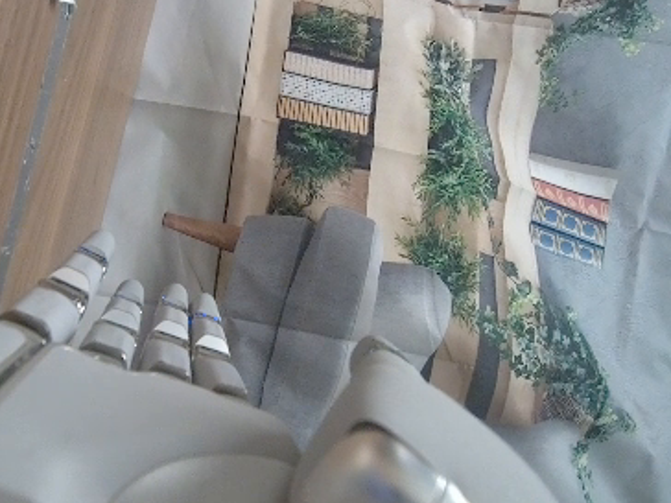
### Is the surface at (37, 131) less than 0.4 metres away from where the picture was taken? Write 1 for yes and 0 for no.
1

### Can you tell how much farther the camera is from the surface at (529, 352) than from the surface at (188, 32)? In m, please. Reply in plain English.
Looks like 0.081 metres.

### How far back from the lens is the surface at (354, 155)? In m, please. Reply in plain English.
I'd estimate 0.577 metres.

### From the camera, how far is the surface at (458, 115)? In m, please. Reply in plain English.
It's 0.652 metres away.

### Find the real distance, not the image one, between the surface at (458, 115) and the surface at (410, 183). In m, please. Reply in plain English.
My estimate is 0.130 metres.

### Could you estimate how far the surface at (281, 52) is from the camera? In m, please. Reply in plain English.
Close to 0.569 metres.

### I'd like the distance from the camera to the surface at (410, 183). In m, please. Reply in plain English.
0.597 metres, roughly.

